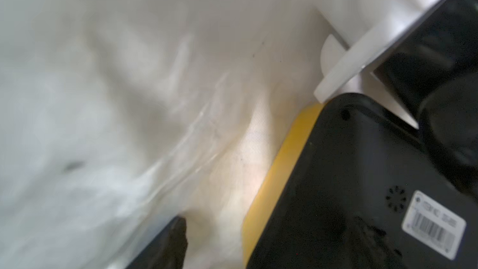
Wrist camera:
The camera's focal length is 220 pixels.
The black-backed alarm clock @ (359,185): offset from the fingertips, in the hand frame? Tell me briefly. -> Move 4.6 centimeters to the right, 1.2 centimeters up and 1.2 centimeters forward.
